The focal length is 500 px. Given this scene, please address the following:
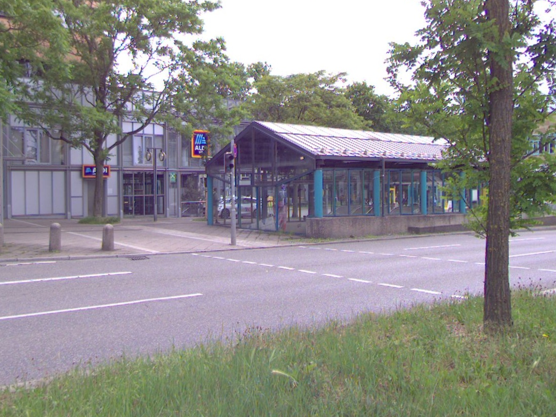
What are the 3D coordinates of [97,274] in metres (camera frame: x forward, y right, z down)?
(9.46, -3.51, 1.23)

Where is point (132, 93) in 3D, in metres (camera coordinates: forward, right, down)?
(27.02, -8.14, -6.16)

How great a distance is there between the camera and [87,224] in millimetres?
21325

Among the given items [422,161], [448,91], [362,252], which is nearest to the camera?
[422,161]

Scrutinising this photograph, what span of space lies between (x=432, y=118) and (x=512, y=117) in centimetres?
77

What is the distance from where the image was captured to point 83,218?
24.1 m

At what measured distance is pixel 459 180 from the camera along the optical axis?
4.93 metres

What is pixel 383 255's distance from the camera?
1297 cm

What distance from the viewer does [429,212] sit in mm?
23702

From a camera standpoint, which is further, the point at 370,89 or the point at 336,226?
the point at 370,89

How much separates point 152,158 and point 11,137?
26.1 feet

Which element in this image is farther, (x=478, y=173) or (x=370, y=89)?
(x=370, y=89)

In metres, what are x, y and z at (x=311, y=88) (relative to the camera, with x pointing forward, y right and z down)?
(31.36, 2.04, -7.21)

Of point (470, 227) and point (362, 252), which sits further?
point (362, 252)

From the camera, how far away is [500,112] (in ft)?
14.6

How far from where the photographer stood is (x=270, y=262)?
11.3m

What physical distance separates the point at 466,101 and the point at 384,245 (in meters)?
11.3

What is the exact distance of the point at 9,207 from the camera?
26170 millimetres

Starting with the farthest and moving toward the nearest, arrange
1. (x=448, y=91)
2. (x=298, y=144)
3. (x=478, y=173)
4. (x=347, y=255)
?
(x=298, y=144) > (x=347, y=255) > (x=448, y=91) > (x=478, y=173)

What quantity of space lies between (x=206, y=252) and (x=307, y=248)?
3.03 meters

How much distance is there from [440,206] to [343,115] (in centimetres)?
989

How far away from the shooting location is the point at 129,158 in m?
31.2

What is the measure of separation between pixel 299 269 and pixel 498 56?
6.38m
